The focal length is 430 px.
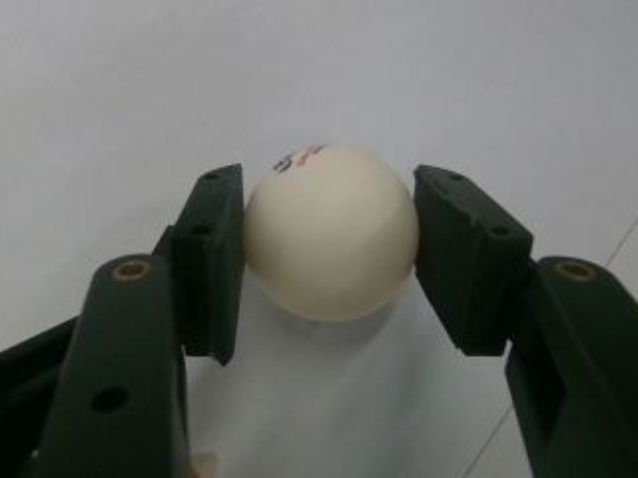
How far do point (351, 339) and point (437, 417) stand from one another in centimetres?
2.9

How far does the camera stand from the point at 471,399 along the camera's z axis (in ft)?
0.37

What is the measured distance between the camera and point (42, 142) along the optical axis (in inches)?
4.72

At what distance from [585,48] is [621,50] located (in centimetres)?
1.4

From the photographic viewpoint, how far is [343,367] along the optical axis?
4.40 inches

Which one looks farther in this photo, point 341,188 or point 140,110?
point 140,110

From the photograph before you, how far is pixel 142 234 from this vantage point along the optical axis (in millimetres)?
115

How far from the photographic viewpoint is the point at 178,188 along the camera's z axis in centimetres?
12.1

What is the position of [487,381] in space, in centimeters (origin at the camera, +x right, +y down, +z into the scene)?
(4.4, 3.8, 11.5)

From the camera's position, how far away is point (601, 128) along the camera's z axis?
0.15 metres

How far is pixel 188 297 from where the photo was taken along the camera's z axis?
0.08 m

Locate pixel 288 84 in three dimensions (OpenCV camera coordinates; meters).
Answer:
(-0.010, -0.049, 0.136)

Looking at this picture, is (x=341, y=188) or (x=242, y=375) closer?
(x=341, y=188)

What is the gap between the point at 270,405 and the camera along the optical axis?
0.349 ft

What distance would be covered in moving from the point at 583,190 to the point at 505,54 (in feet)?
0.17

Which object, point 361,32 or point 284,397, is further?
point 361,32

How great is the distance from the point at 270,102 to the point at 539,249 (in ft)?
0.30
